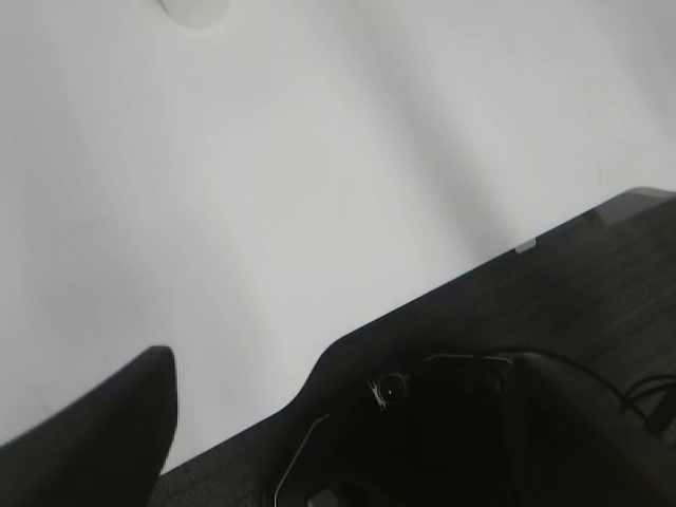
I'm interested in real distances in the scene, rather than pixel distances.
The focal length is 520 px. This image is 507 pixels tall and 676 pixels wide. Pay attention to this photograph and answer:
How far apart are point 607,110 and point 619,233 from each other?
94.3 cm

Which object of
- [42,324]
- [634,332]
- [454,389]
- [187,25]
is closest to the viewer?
[42,324]

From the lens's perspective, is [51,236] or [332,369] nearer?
[51,236]

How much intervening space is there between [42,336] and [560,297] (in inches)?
45.57

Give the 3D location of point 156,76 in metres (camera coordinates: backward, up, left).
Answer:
(-0.419, 0.128, 0.145)

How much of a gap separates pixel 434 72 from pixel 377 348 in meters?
0.766

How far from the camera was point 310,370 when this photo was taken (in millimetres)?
382

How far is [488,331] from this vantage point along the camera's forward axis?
1.189 m

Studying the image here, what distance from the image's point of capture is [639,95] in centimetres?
51.7

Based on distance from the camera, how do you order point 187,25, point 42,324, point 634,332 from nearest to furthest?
point 42,324
point 187,25
point 634,332

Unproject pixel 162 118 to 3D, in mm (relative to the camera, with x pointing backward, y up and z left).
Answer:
(-409, 92, 138)

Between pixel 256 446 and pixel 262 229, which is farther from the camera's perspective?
pixel 256 446

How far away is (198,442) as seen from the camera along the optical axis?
354mm

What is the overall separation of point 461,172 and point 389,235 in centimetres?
8.9

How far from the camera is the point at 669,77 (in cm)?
53.1

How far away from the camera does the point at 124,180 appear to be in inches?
15.26

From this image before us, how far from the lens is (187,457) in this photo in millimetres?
352

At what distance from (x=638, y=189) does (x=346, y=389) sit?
2.454 feet

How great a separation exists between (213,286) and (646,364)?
1.218m

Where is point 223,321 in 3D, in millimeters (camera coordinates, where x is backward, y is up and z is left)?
(-379, -62, 84)

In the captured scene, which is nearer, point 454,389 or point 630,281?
point 454,389

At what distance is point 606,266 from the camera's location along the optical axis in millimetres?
1292

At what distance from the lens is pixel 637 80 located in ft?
1.709
